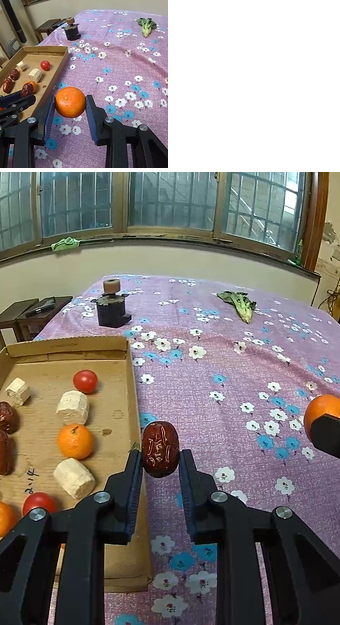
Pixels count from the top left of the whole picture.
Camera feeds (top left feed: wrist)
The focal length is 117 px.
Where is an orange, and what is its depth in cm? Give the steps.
Location: (70, 102)
Edge pixels: (70, 86), (70, 118)
Apparent size = 118 - 86 = 32 px
Actual size ~ 3.2 cm
Depth = focal length * actual size / apparent size = 117 * 3.2 / 32 = 11.7 cm
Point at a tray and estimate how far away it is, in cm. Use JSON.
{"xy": [62, 60], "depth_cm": 34.3}
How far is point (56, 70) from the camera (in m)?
0.313
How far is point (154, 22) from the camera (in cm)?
41.1
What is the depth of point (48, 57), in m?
0.420
